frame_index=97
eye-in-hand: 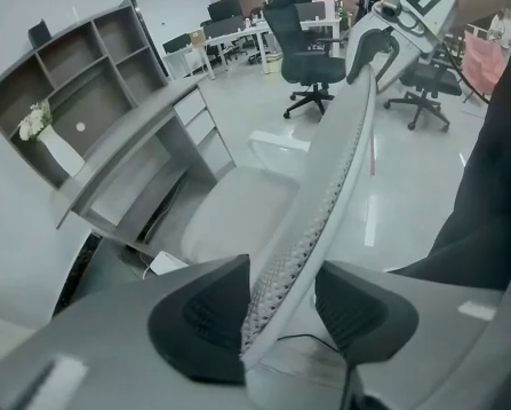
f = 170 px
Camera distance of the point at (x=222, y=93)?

about 240.5 cm

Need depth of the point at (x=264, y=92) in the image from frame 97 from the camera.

about 206.5 cm

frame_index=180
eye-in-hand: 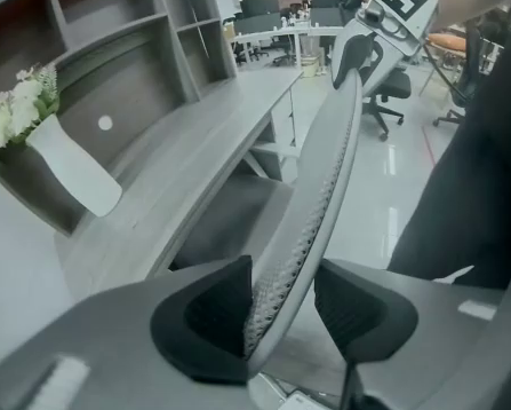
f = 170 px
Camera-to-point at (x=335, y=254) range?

about 87.9 cm

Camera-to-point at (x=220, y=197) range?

about 85.2 cm

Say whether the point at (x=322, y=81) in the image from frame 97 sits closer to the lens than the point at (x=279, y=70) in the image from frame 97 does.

yes

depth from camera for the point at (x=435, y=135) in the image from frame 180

about 103.7 cm

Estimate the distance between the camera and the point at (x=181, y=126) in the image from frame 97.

about 86.7 cm

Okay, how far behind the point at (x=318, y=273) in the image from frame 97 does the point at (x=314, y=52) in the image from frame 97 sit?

about 84.1 cm

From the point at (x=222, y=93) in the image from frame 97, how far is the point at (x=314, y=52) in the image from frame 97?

about 188.5 cm

